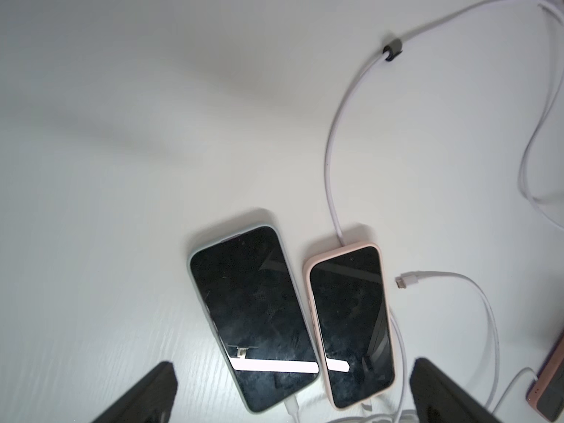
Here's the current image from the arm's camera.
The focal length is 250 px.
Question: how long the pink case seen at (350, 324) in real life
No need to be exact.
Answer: That's around 6 inches.

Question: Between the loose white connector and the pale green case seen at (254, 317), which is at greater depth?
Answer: The loose white connector is farther.

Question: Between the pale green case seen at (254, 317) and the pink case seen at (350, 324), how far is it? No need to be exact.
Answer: Close to 4 inches.

